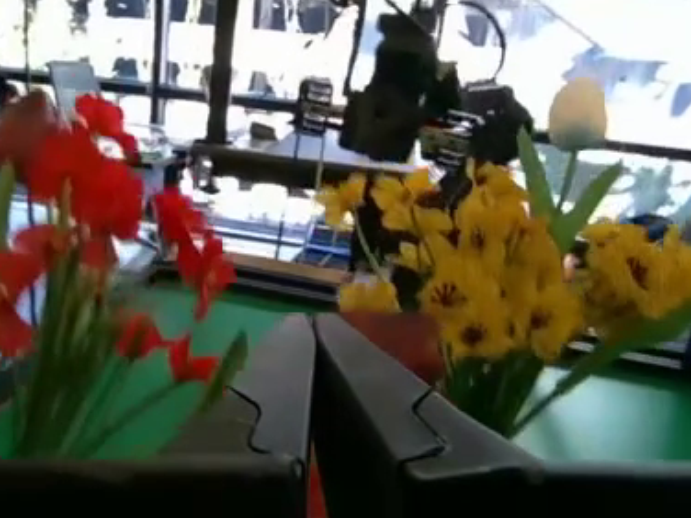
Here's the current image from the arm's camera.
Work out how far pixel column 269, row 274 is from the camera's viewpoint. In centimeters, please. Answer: 88.5 centimeters
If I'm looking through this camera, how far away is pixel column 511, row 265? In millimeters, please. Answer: 261 millimeters
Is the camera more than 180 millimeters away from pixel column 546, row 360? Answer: yes
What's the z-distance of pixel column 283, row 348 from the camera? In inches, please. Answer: 3.5 inches
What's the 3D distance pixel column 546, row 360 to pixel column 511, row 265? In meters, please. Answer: 0.050 meters
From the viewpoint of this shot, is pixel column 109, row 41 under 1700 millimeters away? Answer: no
